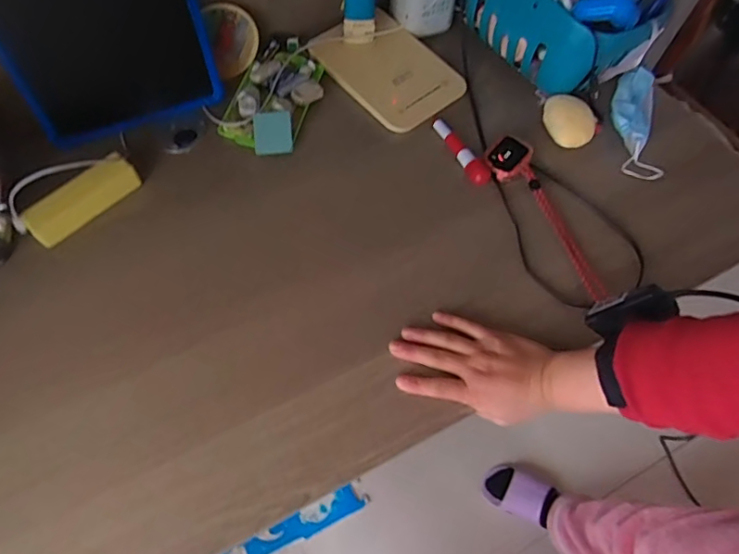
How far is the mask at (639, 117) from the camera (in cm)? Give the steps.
Endpoints: (637, 67), (646, 181)
Actual size: about 14.3 cm
Size in pixels = sqrt((646 - 637)^2 + (181 - 67)^2) = 114 px
Focal length: about 530 px
Distance from the camera = focal length * actual size / size in pixels = 530 * 14.3 / 114 = 66.5 cm
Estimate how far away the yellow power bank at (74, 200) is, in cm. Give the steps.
Endpoints: (28, 234), (131, 164)
Actual size: about 14.0 cm
Size in pixels = sqrt((131 - 28)^2 + (234 - 164)^2) = 125 px
Distance from the camera = focal length * actual size / size in pixels = 530 * 14.0 / 125 = 59.4 cm
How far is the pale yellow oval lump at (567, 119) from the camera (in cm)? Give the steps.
Endpoints: (542, 122), (598, 122)
Actual size: about 7.0 cm
Size in pixels = 598 - 542 = 56 px
Distance from the camera = focal length * actual size / size in pixels = 530 * 7.0 / 56 = 66.2 cm
